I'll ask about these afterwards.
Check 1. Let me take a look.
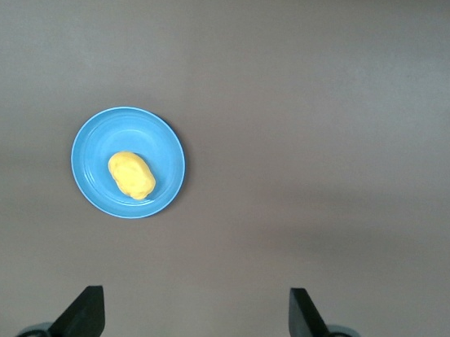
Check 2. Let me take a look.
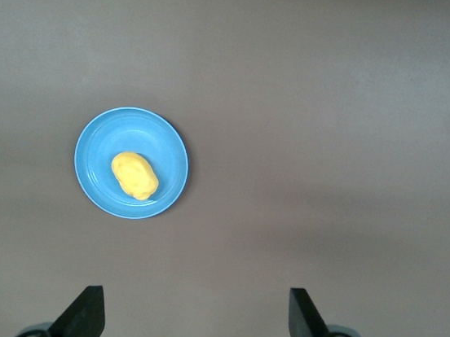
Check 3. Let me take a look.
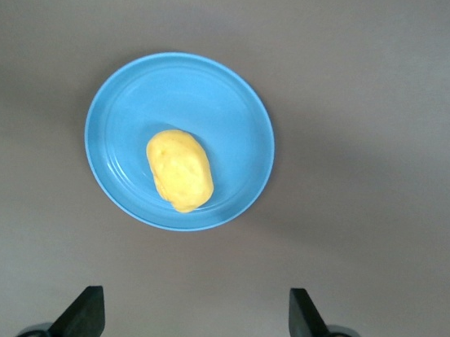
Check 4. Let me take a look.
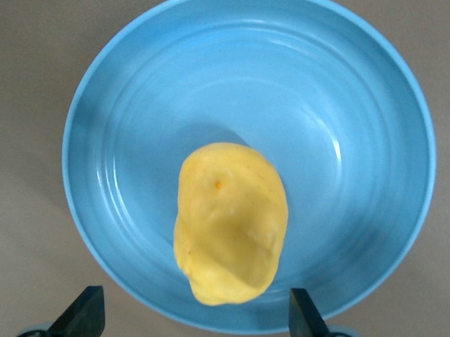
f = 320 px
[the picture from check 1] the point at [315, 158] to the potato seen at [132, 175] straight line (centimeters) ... 32.2
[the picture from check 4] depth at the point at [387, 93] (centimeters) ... 16.0
